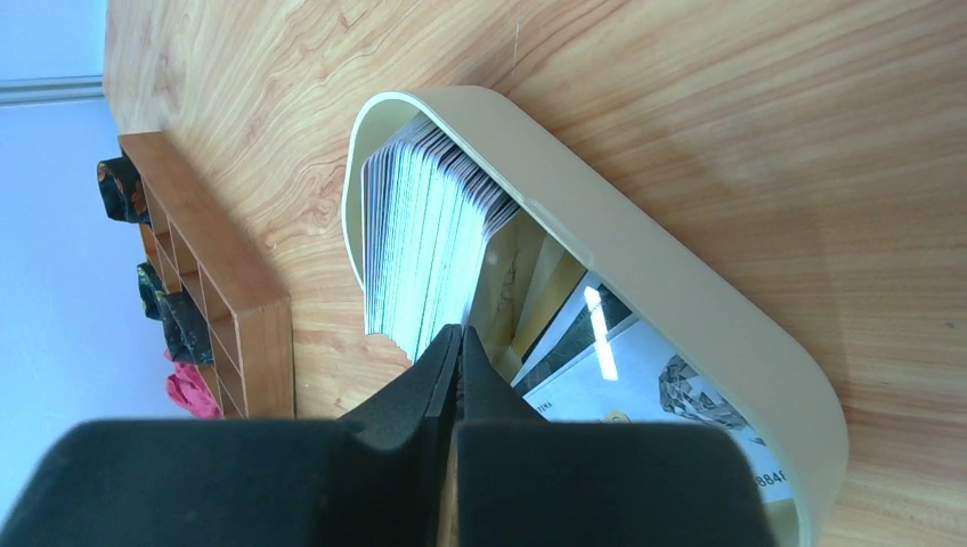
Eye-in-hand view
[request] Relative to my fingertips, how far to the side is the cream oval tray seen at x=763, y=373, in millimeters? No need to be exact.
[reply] 73 to the right
